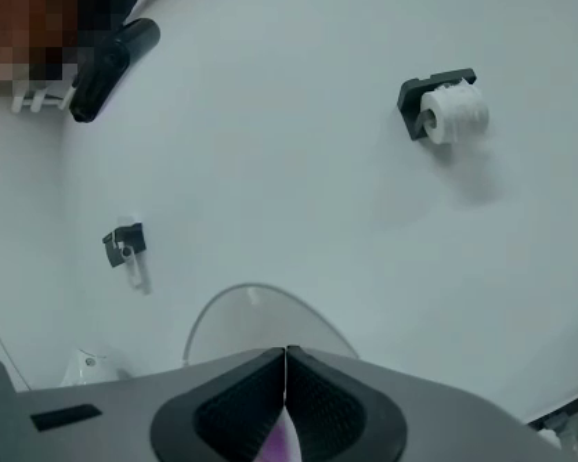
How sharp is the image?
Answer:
Somewhat soft, with one corner pixelated
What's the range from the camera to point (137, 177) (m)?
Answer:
0.73
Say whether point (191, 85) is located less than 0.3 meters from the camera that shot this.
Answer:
no
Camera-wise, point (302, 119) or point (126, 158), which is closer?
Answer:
point (302, 119)
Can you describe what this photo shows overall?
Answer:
A large, plain pale surface fills most of the view, with a dark holder carrying a white paper roll at the upper right and a smaller dark fitting at the left. A grey gripper with black ridged jaws reaches in from the bottom, near a pale object with a curved rim. Part of the top left corner is pixelated.
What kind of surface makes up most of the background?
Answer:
A plain, smooth, whitish surface
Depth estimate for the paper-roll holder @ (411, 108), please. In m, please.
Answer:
0.39
